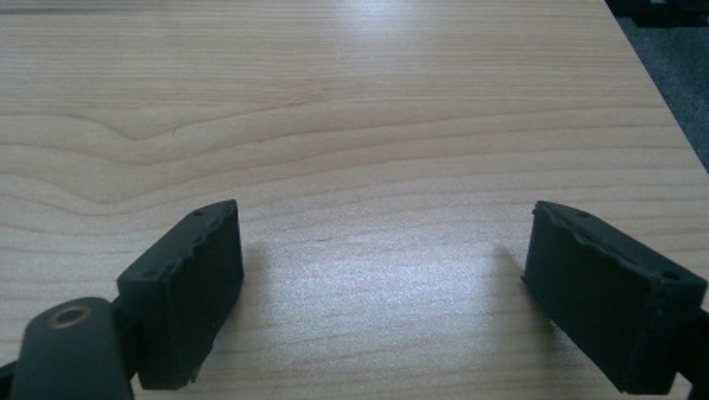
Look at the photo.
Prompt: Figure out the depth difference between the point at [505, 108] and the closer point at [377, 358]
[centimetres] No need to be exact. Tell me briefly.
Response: It's 5 centimeters farther away.

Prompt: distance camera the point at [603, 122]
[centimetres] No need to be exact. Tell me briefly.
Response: Around 15 centimeters.

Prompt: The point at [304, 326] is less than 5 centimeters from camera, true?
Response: Nope.

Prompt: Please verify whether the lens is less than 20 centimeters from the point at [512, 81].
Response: Yep.

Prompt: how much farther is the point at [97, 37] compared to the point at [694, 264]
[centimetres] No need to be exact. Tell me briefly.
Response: My estimate is 5 centimeters.

